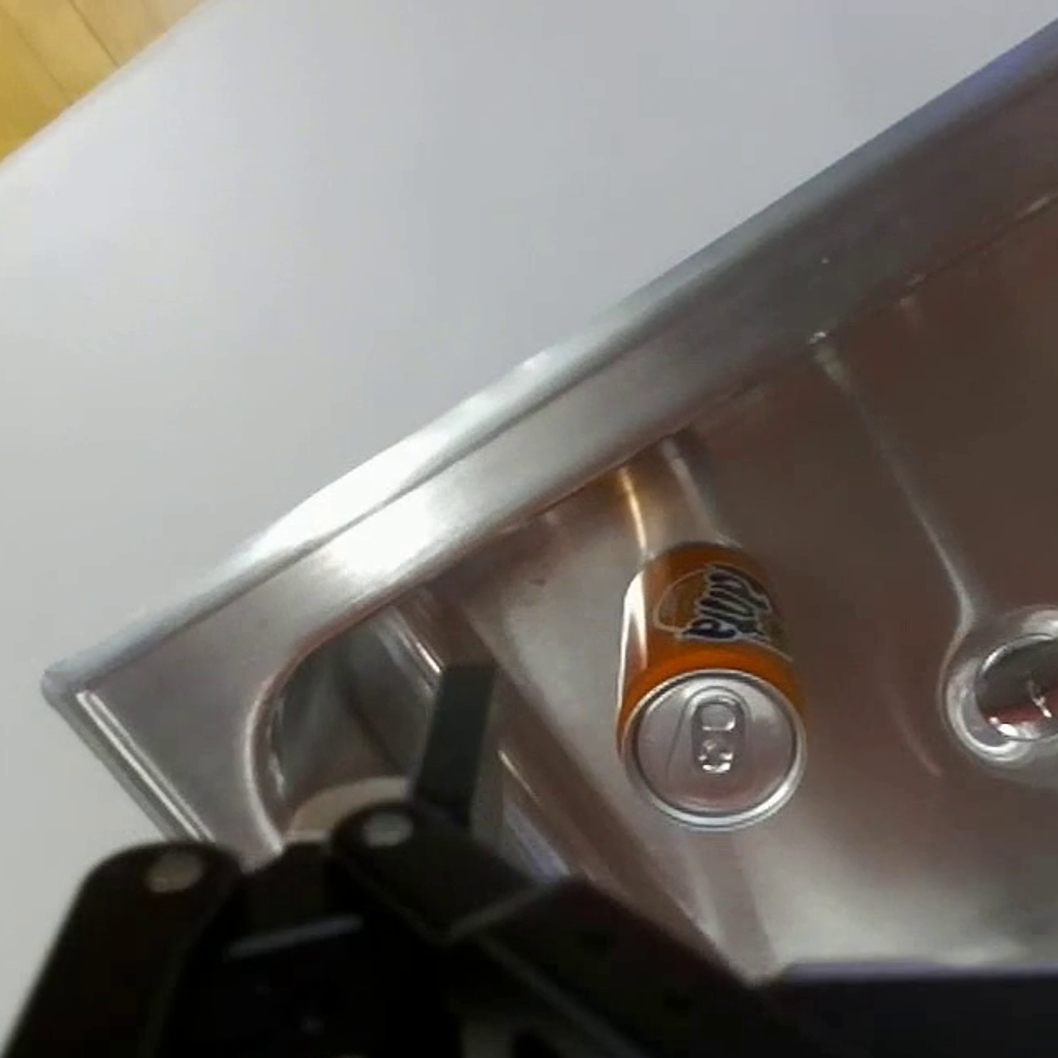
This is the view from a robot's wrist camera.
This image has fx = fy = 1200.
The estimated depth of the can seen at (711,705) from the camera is 34.5 cm.
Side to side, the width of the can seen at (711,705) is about 5.1 cm.
